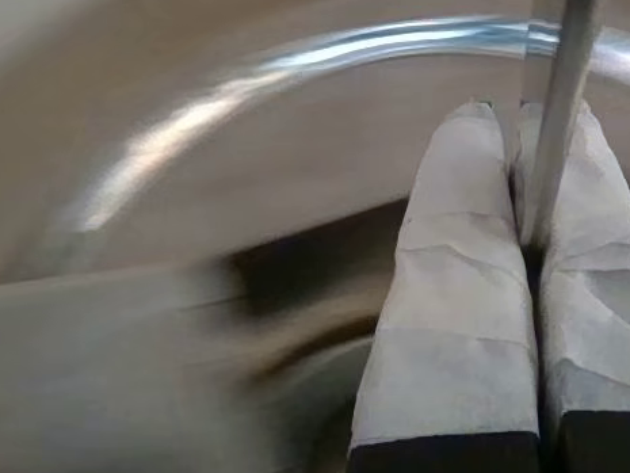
**Range to point (266, 259)? Report lengths in cm. Digits only.**
20.9

**Compute the depth of point (310, 57) in camera coordinates. Report lengths in cm. Digits only.**
22.7

**Let me know the depth of point (412, 122). Report lengths in cm. Digits only.**
22.4

**From where the camera is, is point (606, 76) the more distant one compared to point (72, 344)? Reply YES or NO.**
YES

**Is point (302, 248) nearer than 10 centimetres to the camera or not? Reply YES or NO.**
NO

**depth from camera for point (236, 203)
Report lengths in cm. Digits only.**
21.5

**Say how far point (412, 122) is from point (72, 344). Report lengths in cm. Digits only.**
9.6

